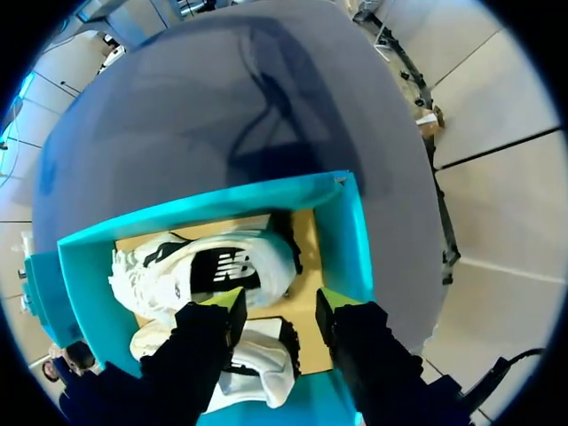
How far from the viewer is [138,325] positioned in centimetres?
24.0

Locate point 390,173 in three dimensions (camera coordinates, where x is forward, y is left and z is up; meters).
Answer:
(0.253, -0.168, 0.069)

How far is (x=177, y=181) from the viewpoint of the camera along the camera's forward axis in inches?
9.97

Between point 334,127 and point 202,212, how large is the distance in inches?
8.90

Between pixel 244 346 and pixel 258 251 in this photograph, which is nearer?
pixel 258 251

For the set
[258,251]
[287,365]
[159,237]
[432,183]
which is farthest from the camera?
[432,183]

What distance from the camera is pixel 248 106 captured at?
0.839 ft

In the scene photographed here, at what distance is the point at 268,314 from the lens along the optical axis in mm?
242

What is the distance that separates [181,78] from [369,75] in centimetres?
37.2

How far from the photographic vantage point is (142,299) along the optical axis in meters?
0.157

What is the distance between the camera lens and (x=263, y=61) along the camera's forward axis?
25.8 cm

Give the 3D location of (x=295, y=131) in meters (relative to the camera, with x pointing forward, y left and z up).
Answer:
(0.255, -0.020, 0.125)

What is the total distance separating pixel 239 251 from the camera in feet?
0.658

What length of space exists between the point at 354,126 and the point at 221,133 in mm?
206

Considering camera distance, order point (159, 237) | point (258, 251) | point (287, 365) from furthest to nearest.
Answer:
point (159, 237) → point (287, 365) → point (258, 251)

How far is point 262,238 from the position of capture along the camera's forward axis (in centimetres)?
15.8

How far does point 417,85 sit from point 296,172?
182.5cm

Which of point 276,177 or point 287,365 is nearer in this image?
point 287,365

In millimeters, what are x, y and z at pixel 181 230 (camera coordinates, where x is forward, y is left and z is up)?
(245, 147, -19)

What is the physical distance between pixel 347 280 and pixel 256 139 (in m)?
0.219

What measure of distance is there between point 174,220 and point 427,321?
0.452 m

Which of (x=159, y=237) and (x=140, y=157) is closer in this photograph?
(x=159, y=237)

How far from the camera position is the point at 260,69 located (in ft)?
0.844
